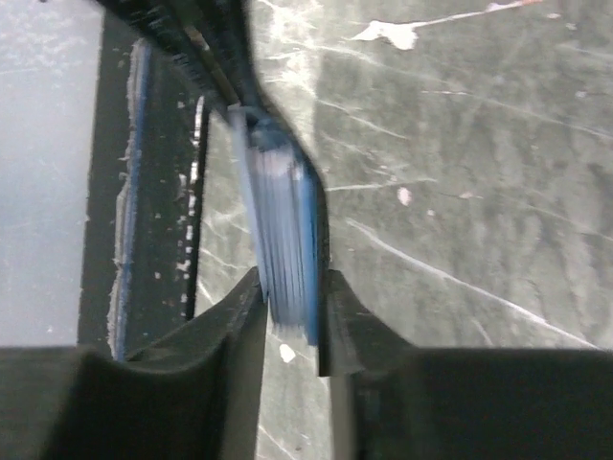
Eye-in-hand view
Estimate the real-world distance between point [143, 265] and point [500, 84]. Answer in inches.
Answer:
Somewhere around 9.8 in.
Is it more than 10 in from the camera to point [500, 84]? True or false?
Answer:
false
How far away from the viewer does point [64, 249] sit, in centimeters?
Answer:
Approximately 34.6 cm.
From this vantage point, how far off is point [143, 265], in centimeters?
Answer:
Looks like 29.7 cm.
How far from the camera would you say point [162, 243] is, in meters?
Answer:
That's 0.288 m.
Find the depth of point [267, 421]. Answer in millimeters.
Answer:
The camera is 234 mm from point [267, 421].
